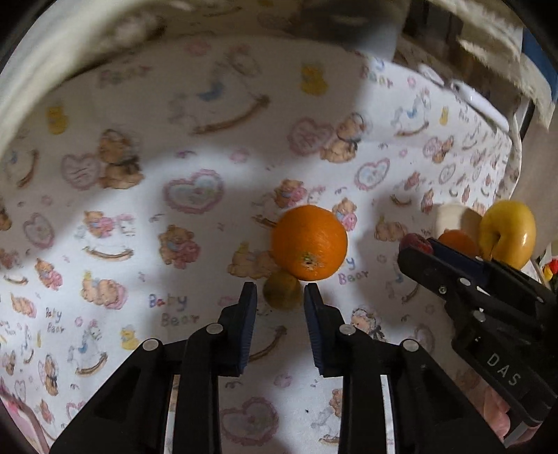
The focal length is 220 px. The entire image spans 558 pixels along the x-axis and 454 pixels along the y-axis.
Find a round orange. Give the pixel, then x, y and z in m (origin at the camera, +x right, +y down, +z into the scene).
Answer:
(310, 243), at (0.019, 0.006, 0.126)

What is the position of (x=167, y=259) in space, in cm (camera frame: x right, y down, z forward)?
(-7.9, 1.9, 13.8)

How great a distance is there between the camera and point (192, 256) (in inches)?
5.64

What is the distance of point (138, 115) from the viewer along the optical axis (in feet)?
0.234

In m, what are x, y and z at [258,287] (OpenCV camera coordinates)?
(-0.014, 0.038, 0.146)

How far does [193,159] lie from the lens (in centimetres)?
10.1

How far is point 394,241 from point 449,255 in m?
0.075

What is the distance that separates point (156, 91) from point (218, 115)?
0.032 m

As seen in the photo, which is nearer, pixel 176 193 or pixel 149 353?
pixel 149 353

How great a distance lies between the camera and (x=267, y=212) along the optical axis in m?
0.146

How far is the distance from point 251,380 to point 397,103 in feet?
0.646

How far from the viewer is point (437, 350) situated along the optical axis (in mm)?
116

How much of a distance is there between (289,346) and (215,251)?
0.083 meters

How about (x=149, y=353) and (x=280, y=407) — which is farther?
(x=280, y=407)

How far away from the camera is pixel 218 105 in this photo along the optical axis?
0.272ft

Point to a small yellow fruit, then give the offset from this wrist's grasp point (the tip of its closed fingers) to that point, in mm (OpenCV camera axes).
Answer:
(282, 295), offset (3, 3, -4)

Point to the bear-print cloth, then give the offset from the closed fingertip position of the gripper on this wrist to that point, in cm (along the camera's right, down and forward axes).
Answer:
(195, 244), offset (-5.7, -2.7, 1.2)

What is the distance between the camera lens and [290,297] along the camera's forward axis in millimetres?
127

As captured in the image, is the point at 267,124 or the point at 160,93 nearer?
the point at 160,93

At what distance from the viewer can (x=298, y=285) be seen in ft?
0.433
